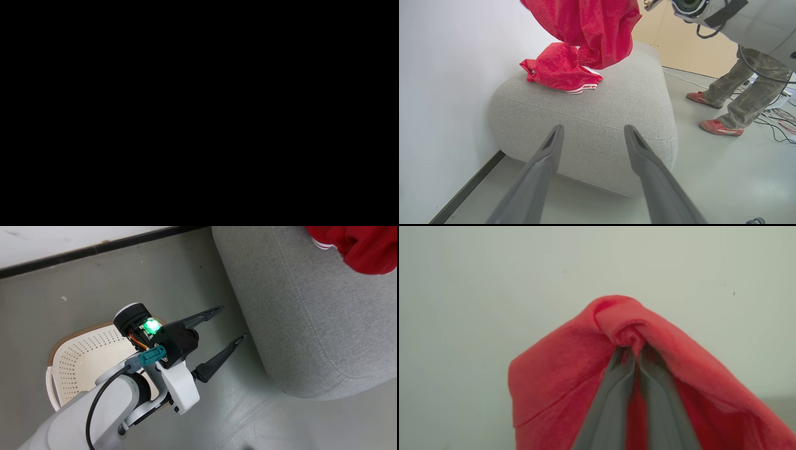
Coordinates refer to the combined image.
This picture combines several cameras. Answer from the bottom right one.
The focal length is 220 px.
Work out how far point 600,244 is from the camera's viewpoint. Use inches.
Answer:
Depth: 15 inches.
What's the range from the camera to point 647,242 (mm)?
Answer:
Around 391 millimetres.
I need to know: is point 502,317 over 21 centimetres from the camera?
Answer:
Yes.
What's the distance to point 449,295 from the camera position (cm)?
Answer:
40 centimetres.
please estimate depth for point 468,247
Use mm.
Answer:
Estimated at 367 millimetres.
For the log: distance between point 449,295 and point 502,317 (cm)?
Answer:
Straight line: 9 centimetres.
